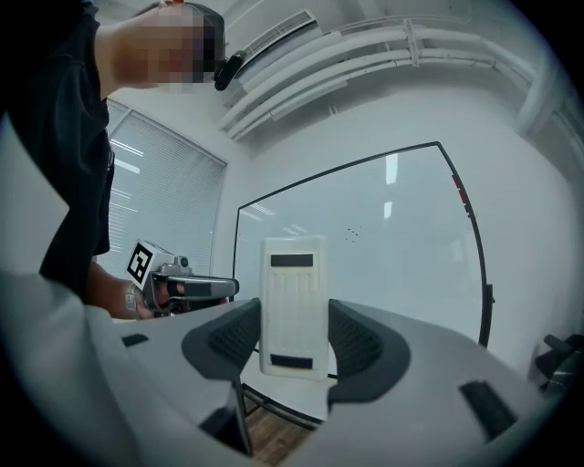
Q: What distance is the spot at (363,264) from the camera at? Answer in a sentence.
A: The camera is 0.460 metres from the spot at (363,264).
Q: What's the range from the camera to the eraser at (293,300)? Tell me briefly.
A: About 0.093 metres.
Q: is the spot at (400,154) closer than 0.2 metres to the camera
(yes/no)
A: no
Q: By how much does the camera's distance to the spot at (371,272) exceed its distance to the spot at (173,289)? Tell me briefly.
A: 0.287 metres.
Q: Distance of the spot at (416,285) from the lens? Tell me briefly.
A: Somewhere near 0.345 metres.
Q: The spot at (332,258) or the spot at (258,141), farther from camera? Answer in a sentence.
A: It's the spot at (258,141).
